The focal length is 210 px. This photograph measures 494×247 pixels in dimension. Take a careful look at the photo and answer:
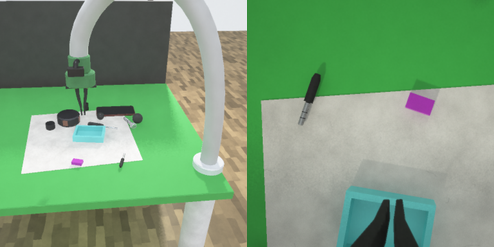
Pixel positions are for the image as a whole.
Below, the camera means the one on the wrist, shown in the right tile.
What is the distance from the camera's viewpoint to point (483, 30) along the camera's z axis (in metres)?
0.25

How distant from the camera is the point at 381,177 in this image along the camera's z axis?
0.26 metres

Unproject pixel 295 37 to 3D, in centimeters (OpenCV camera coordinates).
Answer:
(-9.3, -11.1, 29.2)

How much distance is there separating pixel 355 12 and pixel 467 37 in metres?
0.15

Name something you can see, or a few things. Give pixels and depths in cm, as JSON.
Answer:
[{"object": "tray", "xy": [368, 210], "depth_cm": 26.3}, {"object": "block", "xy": [420, 103], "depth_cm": 24.9}, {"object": "plug", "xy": [309, 97], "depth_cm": 27.4}]

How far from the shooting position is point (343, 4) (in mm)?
283

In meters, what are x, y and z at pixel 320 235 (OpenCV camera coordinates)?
(-0.060, 0.138, 0.275)

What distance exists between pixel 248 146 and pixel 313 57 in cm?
13.9

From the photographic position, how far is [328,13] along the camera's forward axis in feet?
0.94

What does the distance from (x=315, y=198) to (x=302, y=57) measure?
7.04 inches

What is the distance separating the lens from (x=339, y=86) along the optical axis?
0.28 metres

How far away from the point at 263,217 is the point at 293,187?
5.4 centimetres

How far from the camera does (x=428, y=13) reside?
262 mm

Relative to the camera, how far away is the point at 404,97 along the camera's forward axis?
263 mm

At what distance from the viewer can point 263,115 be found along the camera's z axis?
29.4 cm
